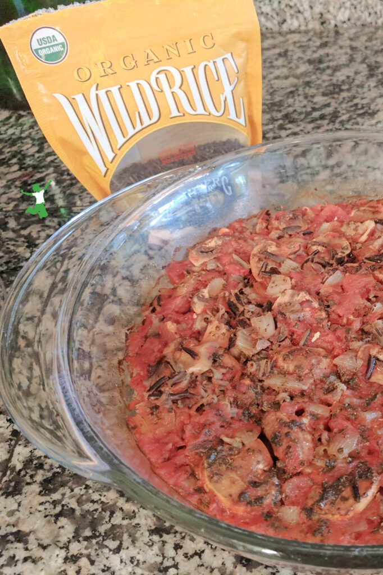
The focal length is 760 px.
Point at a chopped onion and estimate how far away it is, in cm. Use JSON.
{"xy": [286, 382], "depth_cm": 40.8}
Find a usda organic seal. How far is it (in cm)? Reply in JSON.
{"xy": [49, 45], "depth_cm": 46.6}
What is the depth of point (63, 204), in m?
0.585
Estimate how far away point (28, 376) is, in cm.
41.3
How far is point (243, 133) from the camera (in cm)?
55.5
